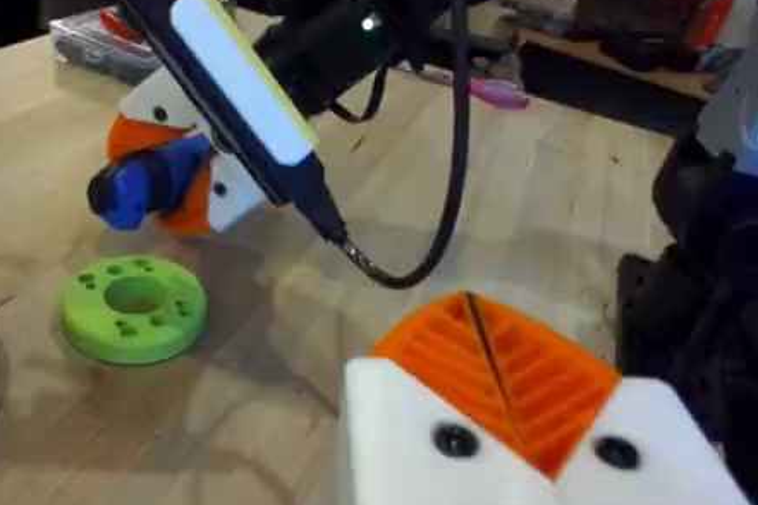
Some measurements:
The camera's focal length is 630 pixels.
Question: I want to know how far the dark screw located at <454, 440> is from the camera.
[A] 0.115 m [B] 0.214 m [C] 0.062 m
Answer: A

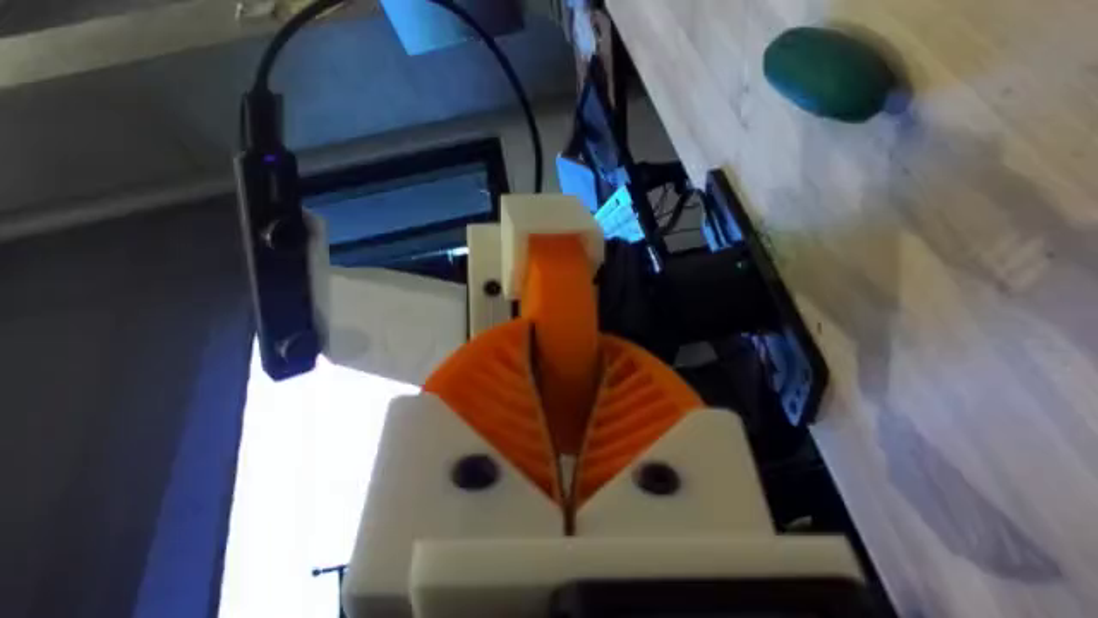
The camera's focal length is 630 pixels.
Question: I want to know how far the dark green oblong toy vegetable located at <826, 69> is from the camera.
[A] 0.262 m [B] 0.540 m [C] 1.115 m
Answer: A

